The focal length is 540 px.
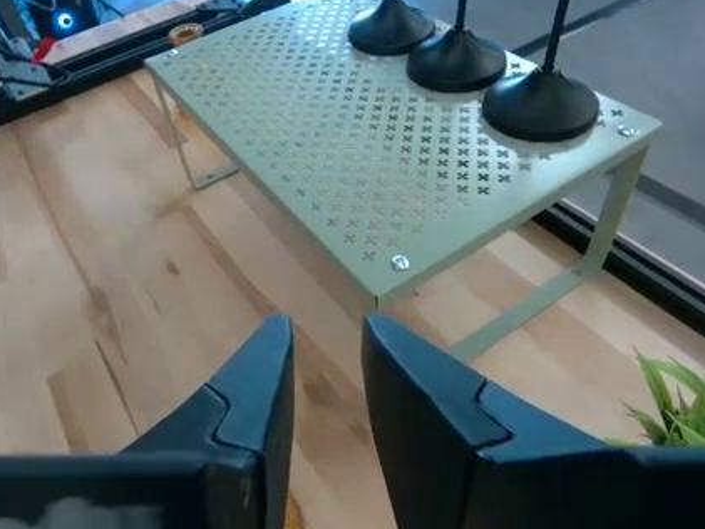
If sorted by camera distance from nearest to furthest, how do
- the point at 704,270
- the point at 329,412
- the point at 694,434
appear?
1. the point at 694,434
2. the point at 329,412
3. the point at 704,270

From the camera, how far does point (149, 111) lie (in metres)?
0.63

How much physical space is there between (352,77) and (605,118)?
167 millimetres

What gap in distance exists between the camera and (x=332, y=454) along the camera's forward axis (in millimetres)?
355

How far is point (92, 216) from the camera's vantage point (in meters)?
0.51

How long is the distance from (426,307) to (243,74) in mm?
228

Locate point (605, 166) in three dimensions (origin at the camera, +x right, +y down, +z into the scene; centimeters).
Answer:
(14.2, -5.6, 32.8)

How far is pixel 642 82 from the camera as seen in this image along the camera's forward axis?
6.893 ft

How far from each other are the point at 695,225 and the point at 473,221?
5.241ft

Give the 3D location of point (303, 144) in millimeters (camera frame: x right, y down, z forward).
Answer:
(-32, -77, 348)

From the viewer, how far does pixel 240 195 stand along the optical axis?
524 millimetres

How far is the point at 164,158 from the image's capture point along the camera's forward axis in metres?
0.57

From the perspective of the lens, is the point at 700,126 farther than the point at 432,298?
Yes

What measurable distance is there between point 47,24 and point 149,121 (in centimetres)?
185.7

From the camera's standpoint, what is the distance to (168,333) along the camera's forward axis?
418 mm

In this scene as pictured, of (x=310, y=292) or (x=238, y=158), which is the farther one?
(x=310, y=292)

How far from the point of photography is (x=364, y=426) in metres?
0.37

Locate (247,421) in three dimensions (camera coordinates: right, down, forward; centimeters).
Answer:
(-1.3, 1.9, 6.4)

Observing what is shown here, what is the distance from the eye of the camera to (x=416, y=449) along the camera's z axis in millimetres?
80

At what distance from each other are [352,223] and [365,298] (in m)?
0.04

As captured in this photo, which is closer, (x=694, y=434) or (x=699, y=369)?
(x=694, y=434)

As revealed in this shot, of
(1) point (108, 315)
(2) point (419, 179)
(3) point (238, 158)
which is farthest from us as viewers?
(1) point (108, 315)

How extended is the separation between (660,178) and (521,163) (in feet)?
5.47
